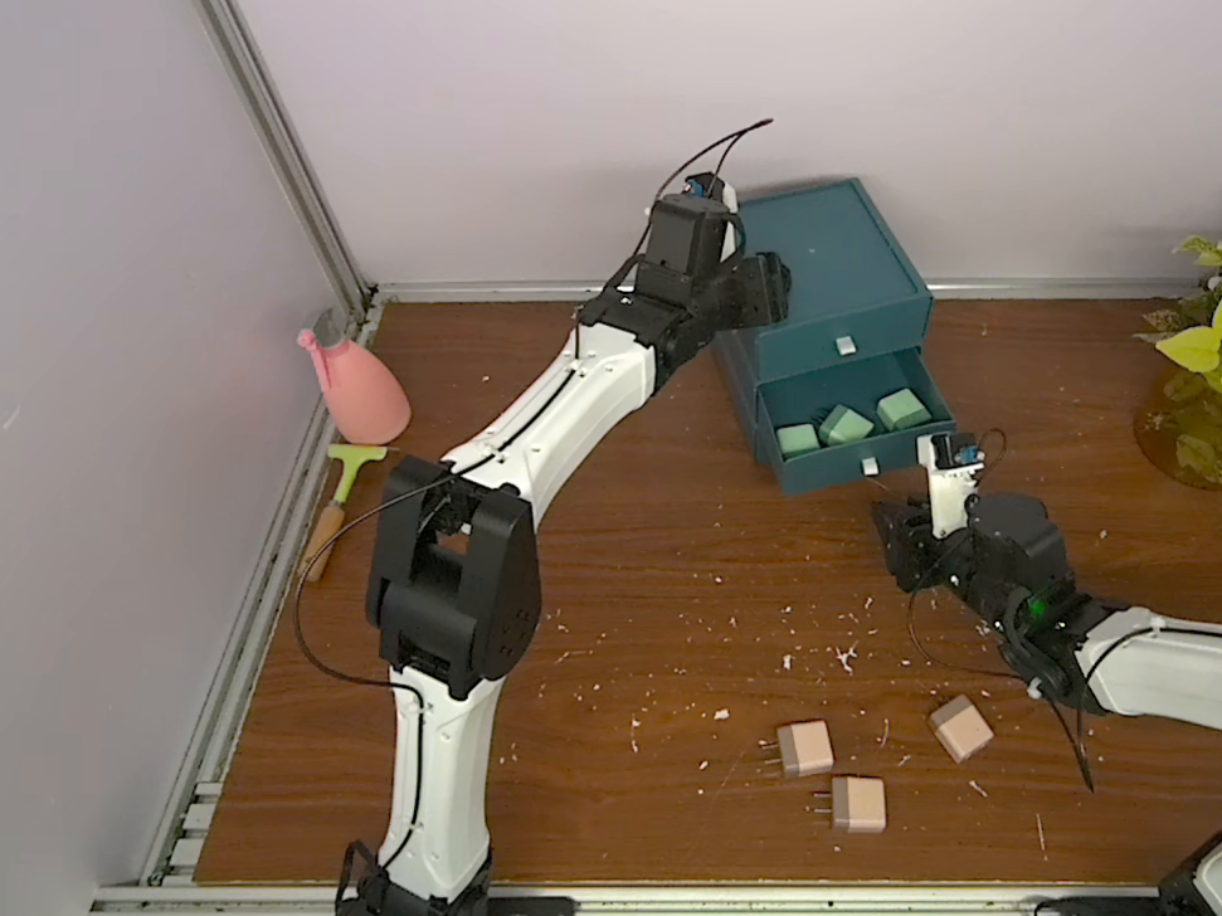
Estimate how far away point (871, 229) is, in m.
0.992
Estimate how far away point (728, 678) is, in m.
0.898
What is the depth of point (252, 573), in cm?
103.6
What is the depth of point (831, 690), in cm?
89.0
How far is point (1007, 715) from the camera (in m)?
0.877
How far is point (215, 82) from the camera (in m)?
0.981
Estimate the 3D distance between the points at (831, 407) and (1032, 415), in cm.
29.4
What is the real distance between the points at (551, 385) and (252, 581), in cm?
62.8
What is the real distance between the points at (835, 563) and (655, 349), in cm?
40.7
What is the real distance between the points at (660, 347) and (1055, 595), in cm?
36.0
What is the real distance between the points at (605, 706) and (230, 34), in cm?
79.0
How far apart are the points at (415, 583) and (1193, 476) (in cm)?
86.1
